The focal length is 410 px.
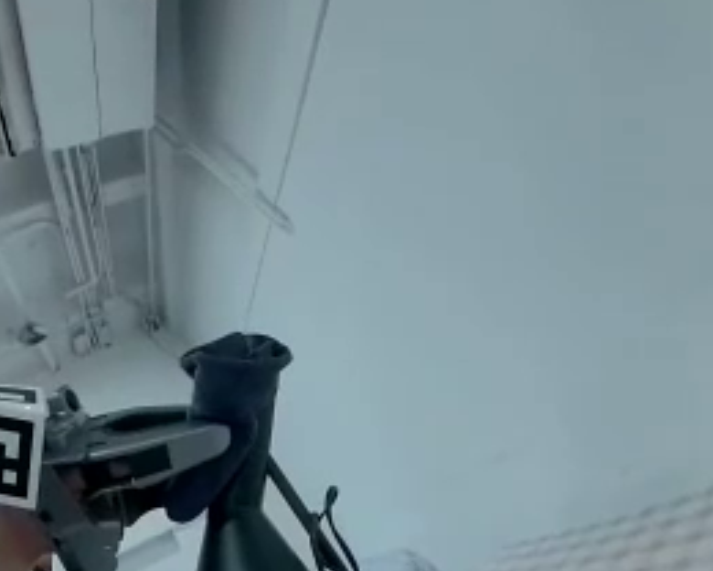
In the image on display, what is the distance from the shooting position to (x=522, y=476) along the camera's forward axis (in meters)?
1.102

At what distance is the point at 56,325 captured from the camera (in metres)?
2.499

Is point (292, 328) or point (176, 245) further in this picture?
point (176, 245)

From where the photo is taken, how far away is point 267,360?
0.278 meters

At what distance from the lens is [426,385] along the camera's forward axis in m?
1.343

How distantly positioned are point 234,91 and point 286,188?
0.489m

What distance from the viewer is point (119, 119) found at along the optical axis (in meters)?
1.712

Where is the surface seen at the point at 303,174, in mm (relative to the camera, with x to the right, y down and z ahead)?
(-177, -399, 1537)

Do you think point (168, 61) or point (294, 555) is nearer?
point (294, 555)

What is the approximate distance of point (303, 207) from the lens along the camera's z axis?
1589mm

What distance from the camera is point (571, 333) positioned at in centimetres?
94.0

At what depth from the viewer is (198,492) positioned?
0.847 feet

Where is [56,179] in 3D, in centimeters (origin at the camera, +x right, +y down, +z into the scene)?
(-154.6, -68.7, 191.4)

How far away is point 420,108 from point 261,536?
1.078 m

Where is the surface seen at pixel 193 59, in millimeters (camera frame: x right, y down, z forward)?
(-674, -1103, 1848)

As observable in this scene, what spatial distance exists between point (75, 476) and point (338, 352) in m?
1.480

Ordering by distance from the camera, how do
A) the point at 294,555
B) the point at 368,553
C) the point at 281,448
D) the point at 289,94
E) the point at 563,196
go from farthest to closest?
the point at 281,448 → the point at 368,553 → the point at 289,94 → the point at 563,196 → the point at 294,555

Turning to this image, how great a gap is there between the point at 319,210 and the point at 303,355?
69.0 centimetres

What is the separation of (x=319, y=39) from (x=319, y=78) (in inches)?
4.54

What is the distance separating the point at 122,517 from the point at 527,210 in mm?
972

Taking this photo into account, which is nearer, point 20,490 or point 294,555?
point 20,490

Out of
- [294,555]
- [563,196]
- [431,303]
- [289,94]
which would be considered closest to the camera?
[294,555]

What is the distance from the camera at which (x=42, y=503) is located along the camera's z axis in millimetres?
175
